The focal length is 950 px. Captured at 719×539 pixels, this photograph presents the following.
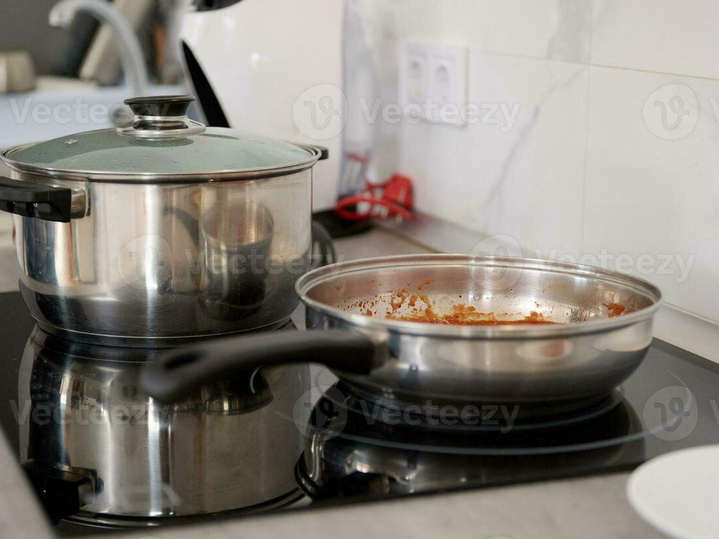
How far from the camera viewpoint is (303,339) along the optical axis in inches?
21.9

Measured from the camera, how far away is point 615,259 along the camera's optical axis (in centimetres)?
88

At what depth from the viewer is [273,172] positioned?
30.0 inches

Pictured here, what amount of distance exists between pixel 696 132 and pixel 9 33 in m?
1.81

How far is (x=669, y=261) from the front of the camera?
2.67 ft

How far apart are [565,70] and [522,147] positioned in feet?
0.37

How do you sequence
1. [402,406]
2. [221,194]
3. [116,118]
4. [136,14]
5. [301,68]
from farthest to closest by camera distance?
[136,14] > [116,118] > [301,68] > [221,194] > [402,406]

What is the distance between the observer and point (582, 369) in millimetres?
579

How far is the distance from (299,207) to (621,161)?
0.30 metres

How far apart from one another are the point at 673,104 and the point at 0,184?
1.79 feet

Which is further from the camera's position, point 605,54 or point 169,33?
point 169,33

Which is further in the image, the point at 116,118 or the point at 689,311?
the point at 116,118

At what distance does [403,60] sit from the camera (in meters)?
1.24

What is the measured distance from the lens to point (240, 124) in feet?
3.83

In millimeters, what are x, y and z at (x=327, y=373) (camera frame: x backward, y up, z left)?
(-740, -82, 25)

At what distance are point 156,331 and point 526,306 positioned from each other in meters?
0.30

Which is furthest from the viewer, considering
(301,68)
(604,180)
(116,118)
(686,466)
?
(116,118)

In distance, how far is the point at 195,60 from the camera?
1.19m

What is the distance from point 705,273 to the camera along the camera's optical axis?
78 cm

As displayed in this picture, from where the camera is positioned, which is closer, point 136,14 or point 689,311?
point 689,311

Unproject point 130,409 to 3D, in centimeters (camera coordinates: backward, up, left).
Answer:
(-66, -10, 16)

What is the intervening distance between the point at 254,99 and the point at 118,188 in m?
0.47

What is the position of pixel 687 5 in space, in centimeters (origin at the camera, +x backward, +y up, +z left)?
(-76, 21, -26)
